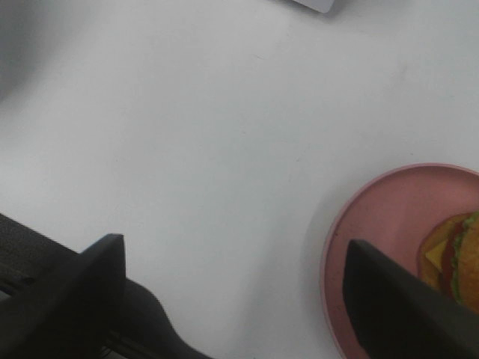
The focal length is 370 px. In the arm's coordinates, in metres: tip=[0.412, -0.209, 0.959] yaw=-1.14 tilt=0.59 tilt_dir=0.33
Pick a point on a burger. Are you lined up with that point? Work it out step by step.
Burger: at (460, 258)
Going straight down, the gripper lands at: (217, 254)
Offset right in the picture: about 0.171 m
Offset up in the picture: about -0.001 m
Picture right, in the arm's axes = (cos(yaw), sin(yaw)) = (cos(-1.14), sin(-1.14)) = (0.418, -0.909)
Picture up, in the arm's axes = (-sin(yaw), cos(yaw)) = (0.909, 0.418)
Move = offset right * picture right + offset up * picture up = 0.171 * (0.418, -0.909) + (-0.001) * (0.909, 0.418) = (0.071, -0.156) m
New position = tip + move = (0.412, -0.209) + (0.071, -0.156) = (0.483, -0.365) m
Length of the move = sqrt(0.071^2 + (-0.156)^2) = 0.171 m
Lined up (within 0.02 m)? 0.171 >= 0.02, so no
